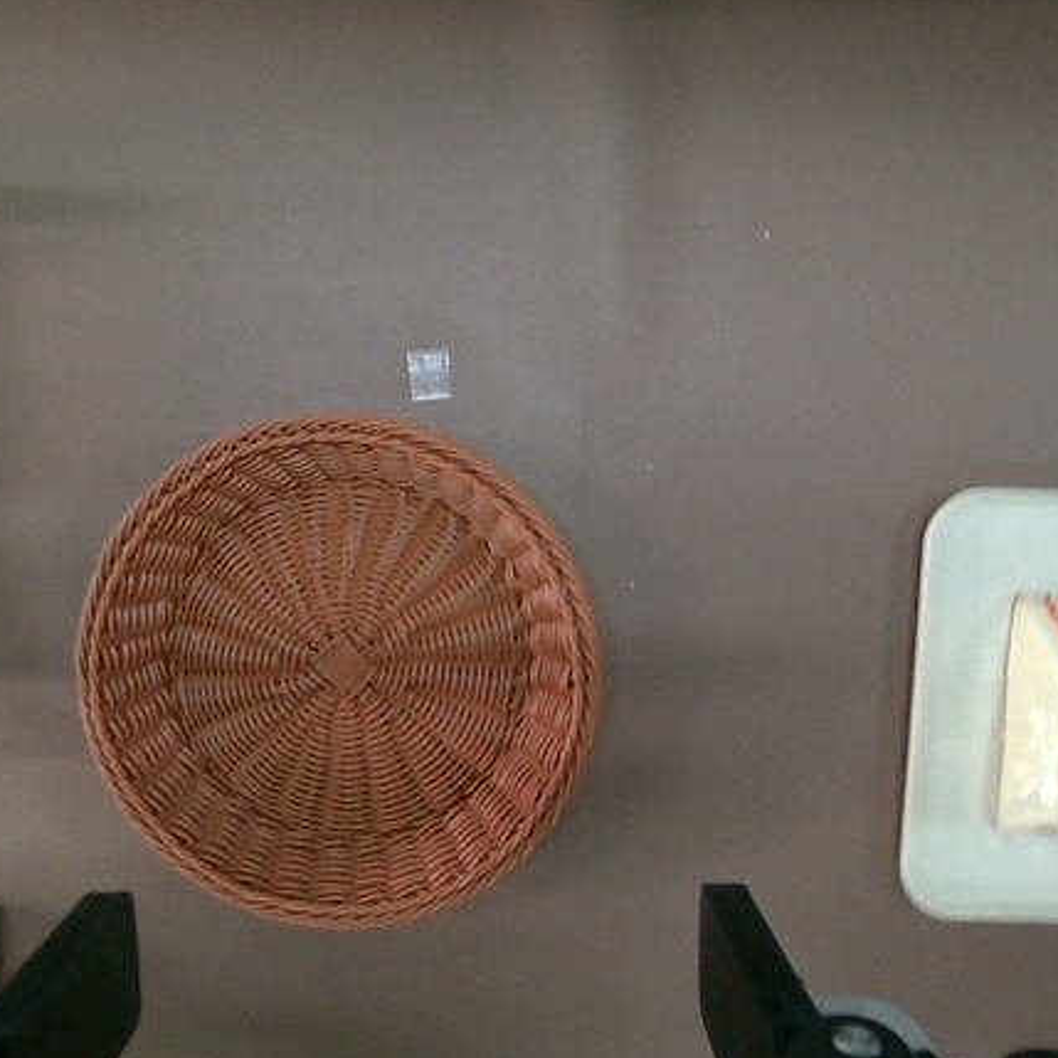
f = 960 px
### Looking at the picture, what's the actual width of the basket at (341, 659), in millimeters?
291 millimeters.

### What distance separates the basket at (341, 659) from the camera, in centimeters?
57.7 centimeters.

